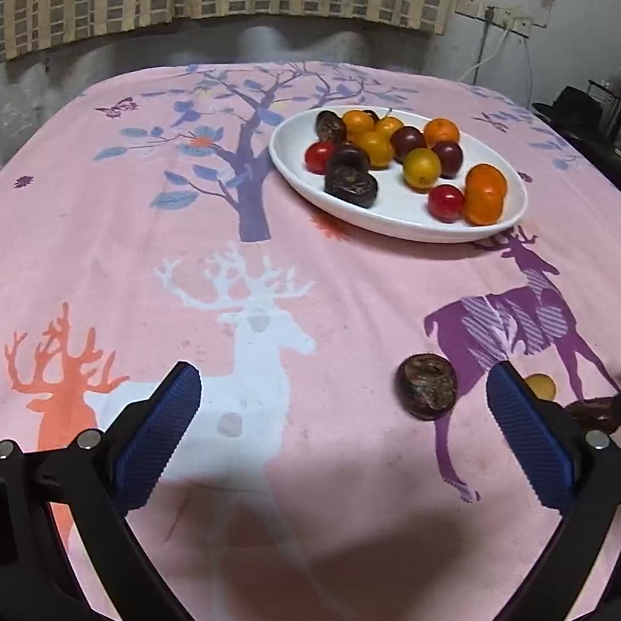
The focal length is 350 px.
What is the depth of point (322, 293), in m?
0.225
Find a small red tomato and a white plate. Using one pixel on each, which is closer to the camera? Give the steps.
Small red tomato: pixel (447, 200), depth ≈ 27.9 cm
White plate: pixel (386, 221), depth ≈ 23.5 cm
Compare the depths: 23.5 < 27.9
Closer to the camera: white plate
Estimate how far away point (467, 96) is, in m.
0.632
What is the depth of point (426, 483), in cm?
14.7
